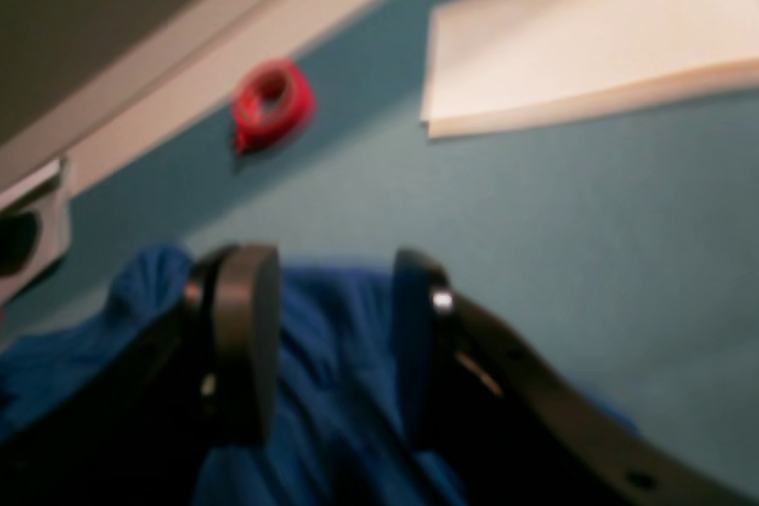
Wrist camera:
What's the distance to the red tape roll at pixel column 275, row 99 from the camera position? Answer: 10.5 in.
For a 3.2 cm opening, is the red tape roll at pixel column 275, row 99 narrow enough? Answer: Nope.
